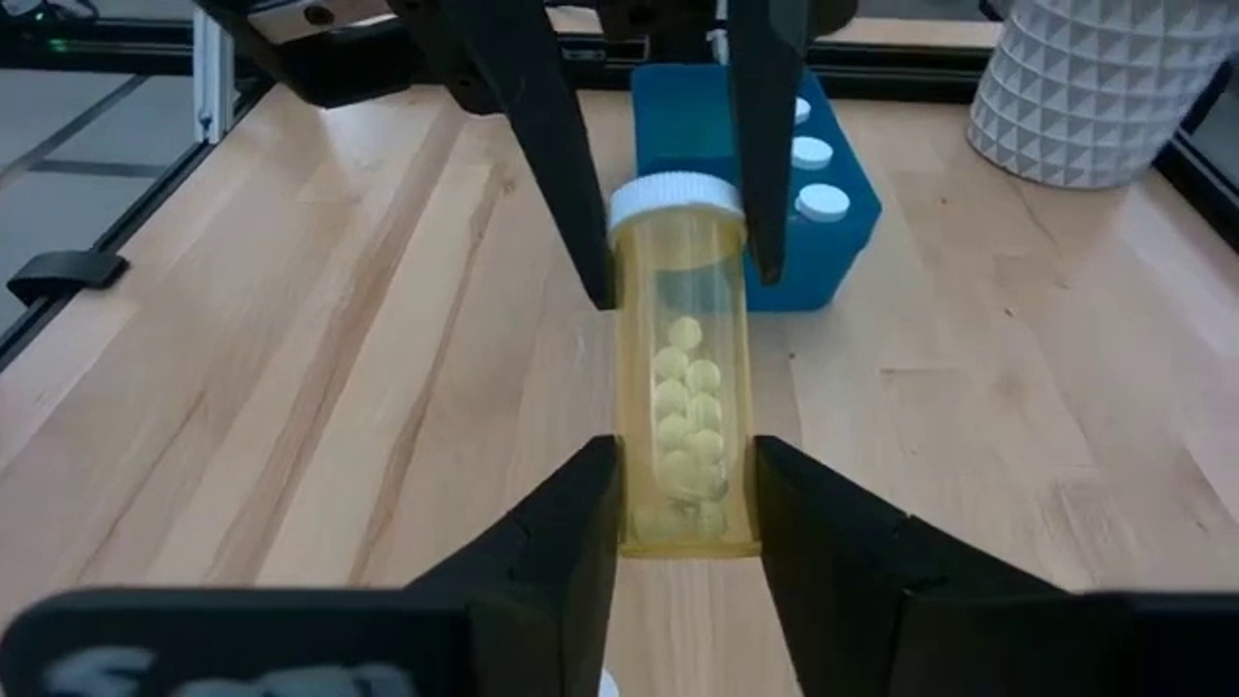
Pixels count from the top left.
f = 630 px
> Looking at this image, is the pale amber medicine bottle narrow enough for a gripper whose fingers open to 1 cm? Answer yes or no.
no
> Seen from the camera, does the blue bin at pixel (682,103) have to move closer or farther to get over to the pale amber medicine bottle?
closer
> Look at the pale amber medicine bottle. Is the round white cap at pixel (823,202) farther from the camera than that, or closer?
farther
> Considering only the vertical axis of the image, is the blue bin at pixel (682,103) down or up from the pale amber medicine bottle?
up
